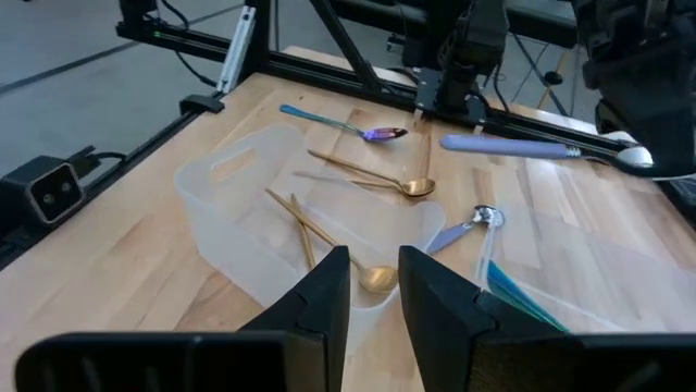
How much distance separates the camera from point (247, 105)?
Close to 22.3 inches.
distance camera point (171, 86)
It's roughly 91.7 inches from the lens.
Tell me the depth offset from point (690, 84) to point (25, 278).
About 2.1 inches.
